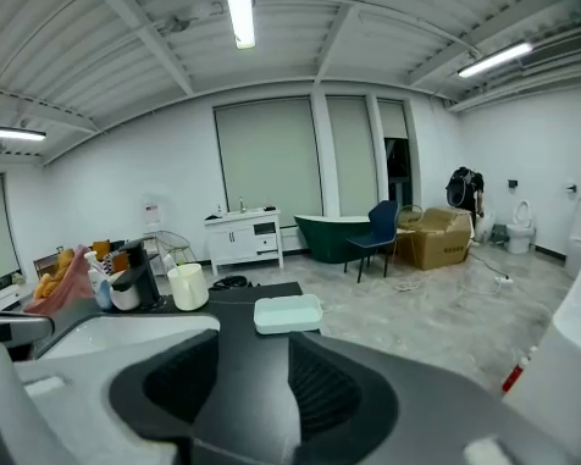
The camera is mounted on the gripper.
(1) For this image, determine the depth of the white cabinet at <247, 238>. (in m) A rough figure will do.
Solution: 2.4 m or so.
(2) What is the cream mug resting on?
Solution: The dark counter
(3) How far does the point at <333, 233> lie from the point of view of this shot (m)? A rough figure will do.
Solution: About 2.3 m.
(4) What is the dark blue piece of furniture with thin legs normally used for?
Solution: Sitting on
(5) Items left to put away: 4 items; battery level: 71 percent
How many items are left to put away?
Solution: There are 4 items left to put away.
(6) Find the real distance, not the image one, between the point at <297, 160> and the pale green dish at <288, 315>. (in m) A rough figure will do.
Solution: About 2.9 m apart.
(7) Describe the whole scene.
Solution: This is a large room with white walls, a shiny grey floor and strip lights on a ribbed ceiling. A dark counter with a basin and several small items is in front, with the black gripper at the bottom of the view. Further back are a white cabinet, a green bathtub, a chair, a cardboard box and a toilet.
(8) Verify: the dark green tub at <332, 231> has smaller depth from the camera than the pale green dish at <288, 315>. (yes/no)
Solution: No.
